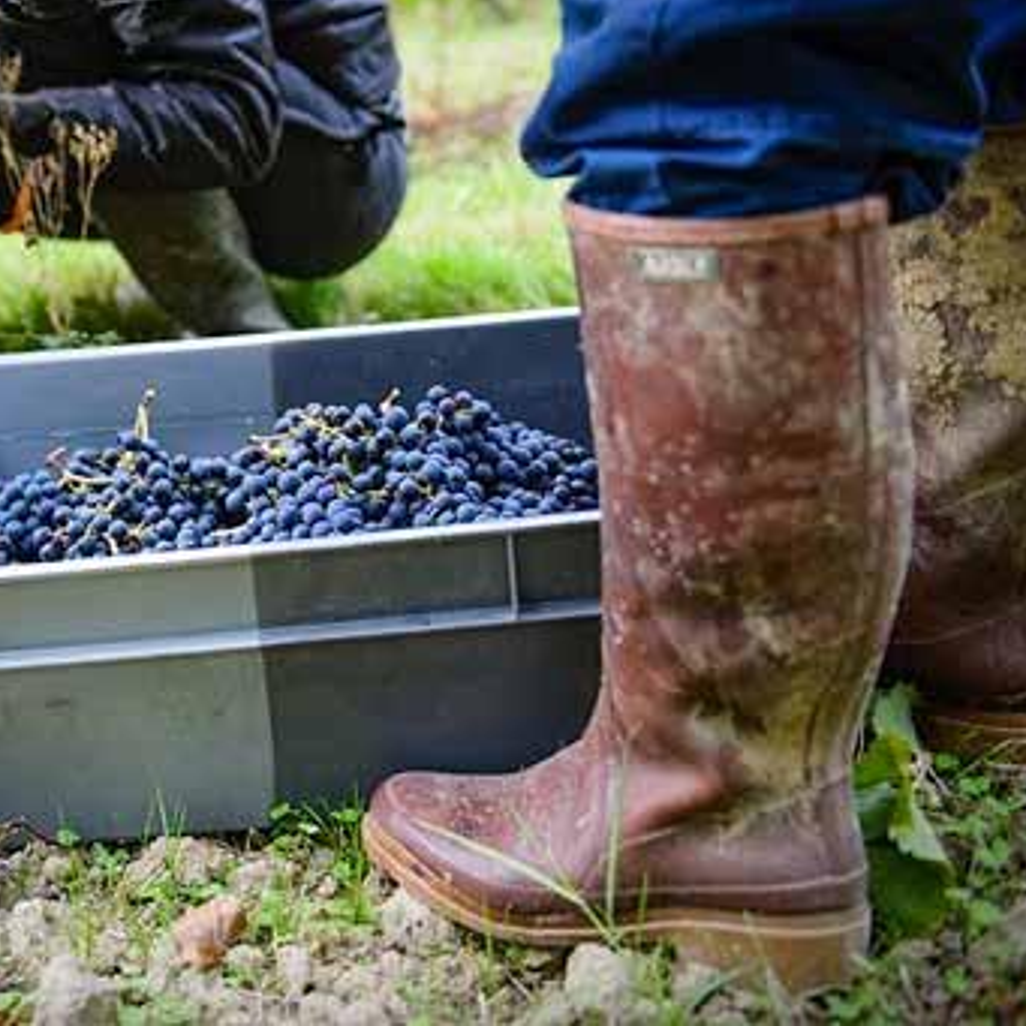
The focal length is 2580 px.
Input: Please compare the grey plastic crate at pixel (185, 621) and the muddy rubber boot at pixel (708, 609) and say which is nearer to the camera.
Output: the muddy rubber boot
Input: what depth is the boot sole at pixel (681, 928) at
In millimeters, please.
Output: 1461 mm
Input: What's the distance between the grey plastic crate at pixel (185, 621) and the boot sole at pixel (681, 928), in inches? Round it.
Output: 14 in
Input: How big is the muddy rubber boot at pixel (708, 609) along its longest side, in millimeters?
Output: 392 mm
